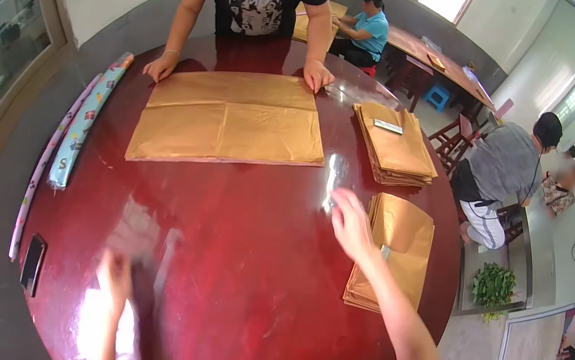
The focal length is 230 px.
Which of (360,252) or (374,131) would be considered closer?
(360,252)

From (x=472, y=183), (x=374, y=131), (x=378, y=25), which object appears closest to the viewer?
(x=374, y=131)

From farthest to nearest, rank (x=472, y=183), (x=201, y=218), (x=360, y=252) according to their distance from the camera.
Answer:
1. (x=472, y=183)
2. (x=201, y=218)
3. (x=360, y=252)

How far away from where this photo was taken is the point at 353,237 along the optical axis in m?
0.378

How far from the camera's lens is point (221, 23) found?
0.777 meters

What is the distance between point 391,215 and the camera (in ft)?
1.607

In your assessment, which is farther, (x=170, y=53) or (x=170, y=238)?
(x=170, y=53)

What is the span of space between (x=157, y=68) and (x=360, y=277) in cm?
81.8

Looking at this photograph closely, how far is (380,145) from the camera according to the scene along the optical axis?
0.567 m

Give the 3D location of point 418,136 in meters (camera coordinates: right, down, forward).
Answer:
(0.392, -0.137, 0.599)

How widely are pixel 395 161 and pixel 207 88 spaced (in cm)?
55.8

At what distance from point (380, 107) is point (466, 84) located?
8.356 feet

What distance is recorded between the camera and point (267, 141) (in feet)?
1.800

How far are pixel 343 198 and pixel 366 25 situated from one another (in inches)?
75.53

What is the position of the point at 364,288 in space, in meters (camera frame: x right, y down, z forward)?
(0.156, 0.216, 0.401)

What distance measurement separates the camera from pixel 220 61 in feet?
2.880

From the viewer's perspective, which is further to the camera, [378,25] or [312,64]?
[378,25]

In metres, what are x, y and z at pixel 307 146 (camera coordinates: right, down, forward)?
(0.051, -0.085, 0.566)

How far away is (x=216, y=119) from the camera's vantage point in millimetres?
548

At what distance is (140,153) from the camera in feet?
1.546

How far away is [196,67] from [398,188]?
0.822 metres

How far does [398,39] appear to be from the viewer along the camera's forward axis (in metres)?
2.052

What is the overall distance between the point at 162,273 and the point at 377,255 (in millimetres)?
403
